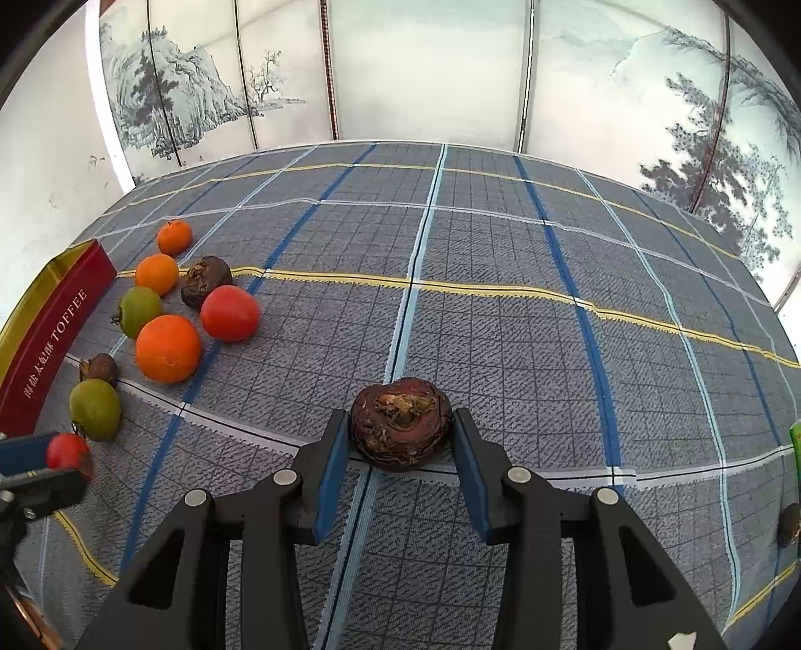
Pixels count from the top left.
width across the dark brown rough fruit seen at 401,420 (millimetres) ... 36
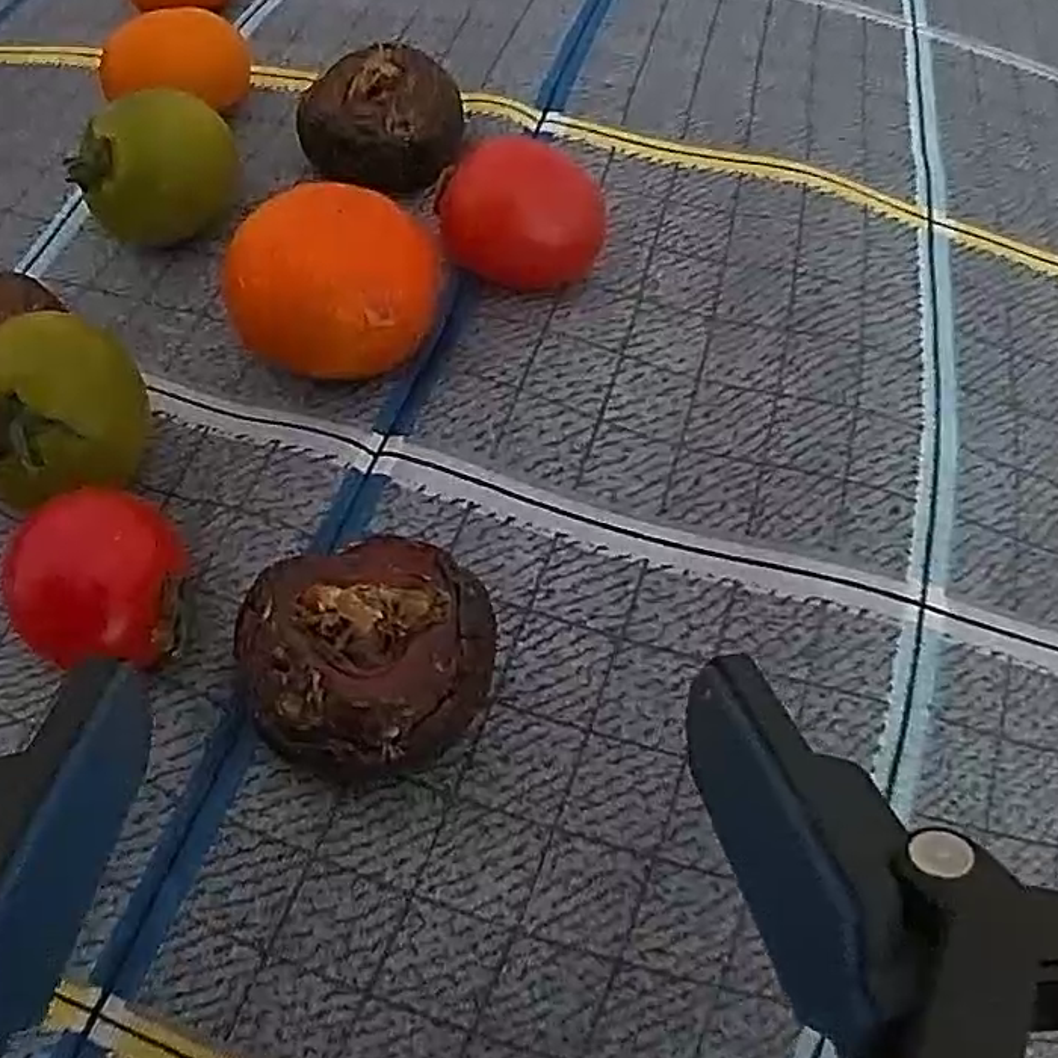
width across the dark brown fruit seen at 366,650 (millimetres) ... 37
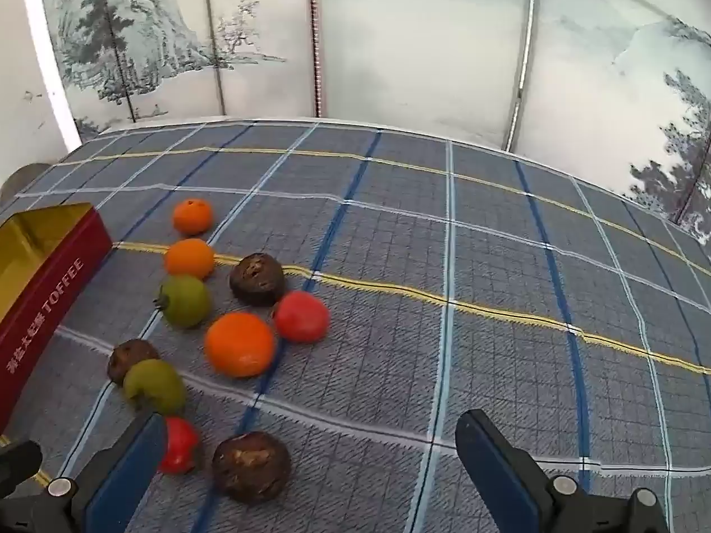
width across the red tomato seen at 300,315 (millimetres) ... 34
